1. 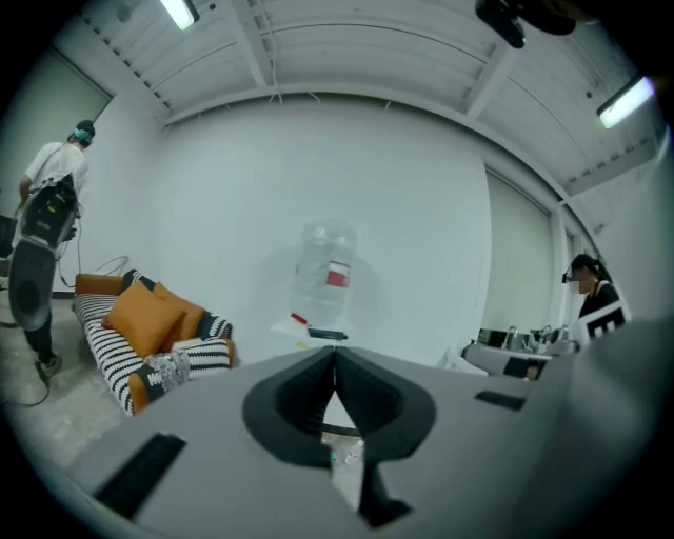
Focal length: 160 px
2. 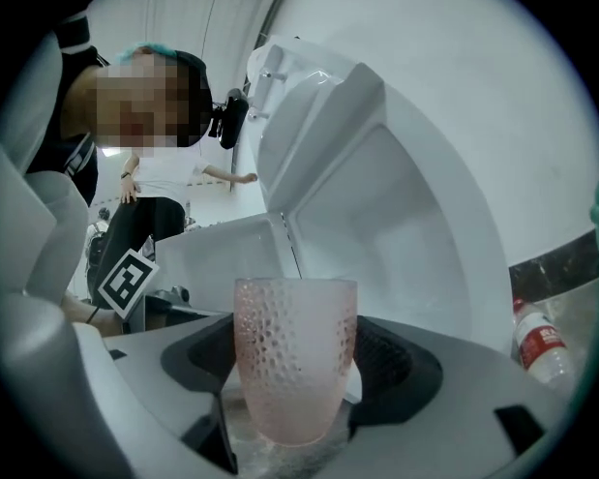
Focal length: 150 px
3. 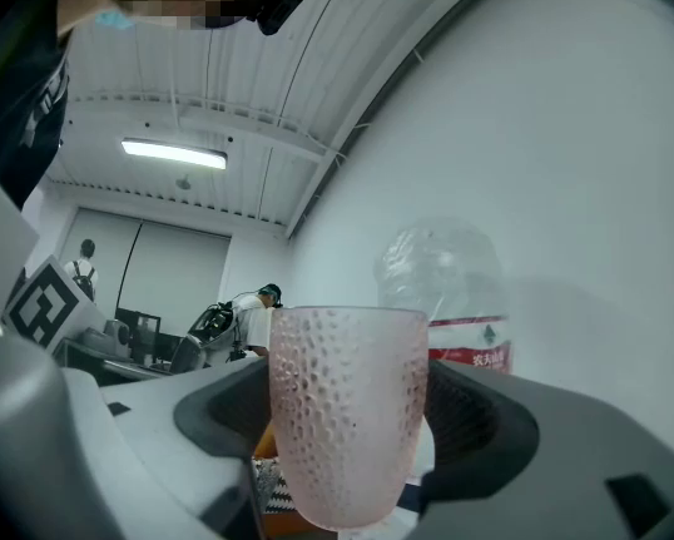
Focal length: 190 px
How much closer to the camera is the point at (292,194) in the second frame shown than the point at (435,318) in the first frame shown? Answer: 57.8 centimetres
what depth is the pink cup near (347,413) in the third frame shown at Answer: 6.3 centimetres
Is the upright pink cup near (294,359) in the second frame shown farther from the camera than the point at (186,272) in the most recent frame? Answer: nope
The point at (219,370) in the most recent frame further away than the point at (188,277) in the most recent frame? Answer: nope
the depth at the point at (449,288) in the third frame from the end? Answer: 86.0 centimetres
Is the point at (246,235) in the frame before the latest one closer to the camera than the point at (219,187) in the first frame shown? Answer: yep
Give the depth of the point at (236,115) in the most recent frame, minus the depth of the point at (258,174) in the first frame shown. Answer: 31.0 centimetres
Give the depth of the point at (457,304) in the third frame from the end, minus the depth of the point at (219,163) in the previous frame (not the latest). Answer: -168.5 centimetres
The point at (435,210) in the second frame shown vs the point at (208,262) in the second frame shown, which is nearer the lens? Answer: the point at (435,210) in the second frame shown
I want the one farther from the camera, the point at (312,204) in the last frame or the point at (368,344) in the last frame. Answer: the point at (312,204) in the last frame
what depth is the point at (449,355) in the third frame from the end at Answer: 81.7 centimetres
